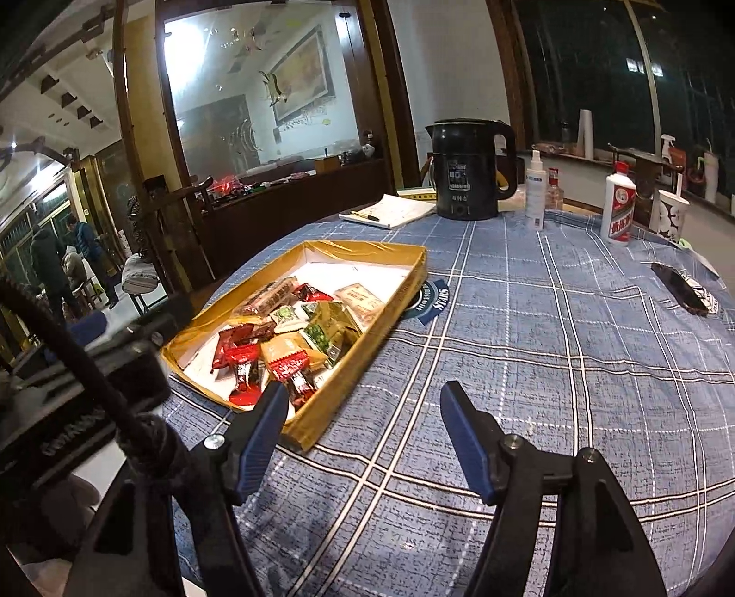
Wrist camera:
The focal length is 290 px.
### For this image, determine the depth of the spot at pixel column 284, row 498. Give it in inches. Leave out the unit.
6.4

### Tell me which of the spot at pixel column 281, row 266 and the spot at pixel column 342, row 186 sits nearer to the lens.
spot at pixel column 281, row 266

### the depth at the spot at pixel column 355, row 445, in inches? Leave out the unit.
7.7

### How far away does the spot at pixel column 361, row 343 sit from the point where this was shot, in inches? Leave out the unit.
9.6

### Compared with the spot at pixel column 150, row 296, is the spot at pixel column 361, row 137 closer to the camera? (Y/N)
Y

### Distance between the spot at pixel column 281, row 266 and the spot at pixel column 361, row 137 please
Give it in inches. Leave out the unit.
64.0

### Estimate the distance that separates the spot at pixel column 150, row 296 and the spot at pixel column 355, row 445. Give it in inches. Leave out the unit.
116.9

